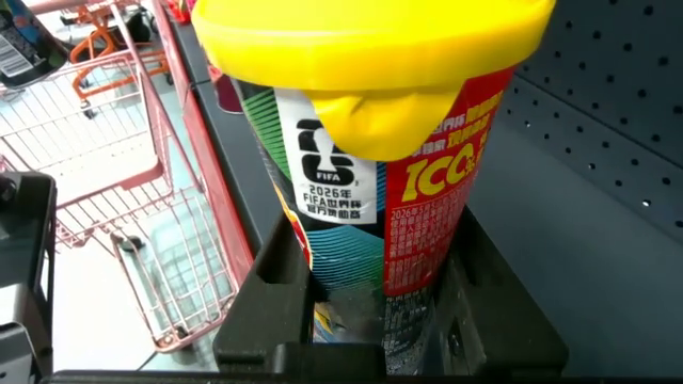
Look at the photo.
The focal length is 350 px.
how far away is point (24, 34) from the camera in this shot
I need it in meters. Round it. 0.30
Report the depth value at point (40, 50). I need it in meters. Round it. 0.31
